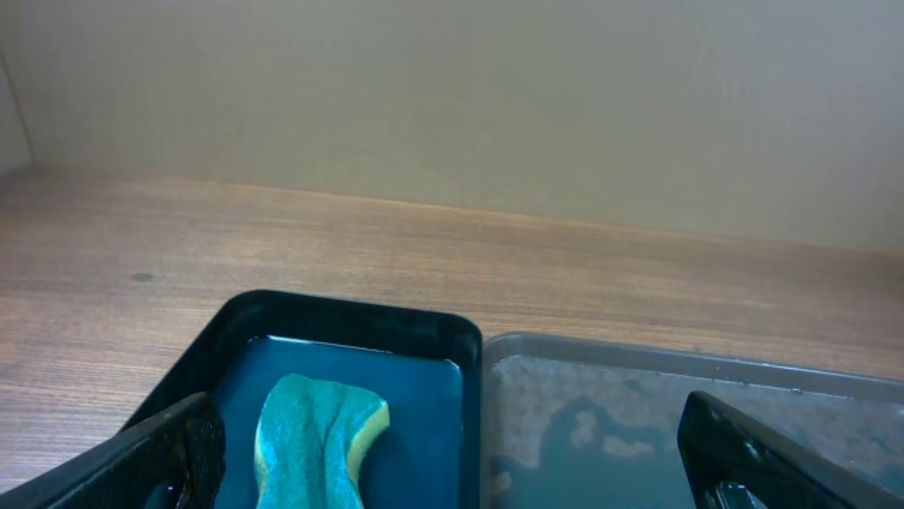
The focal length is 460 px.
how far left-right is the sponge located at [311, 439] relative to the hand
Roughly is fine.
left: 8 cm
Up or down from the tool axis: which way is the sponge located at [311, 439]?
down
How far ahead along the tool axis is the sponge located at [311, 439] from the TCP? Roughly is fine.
about 11 cm
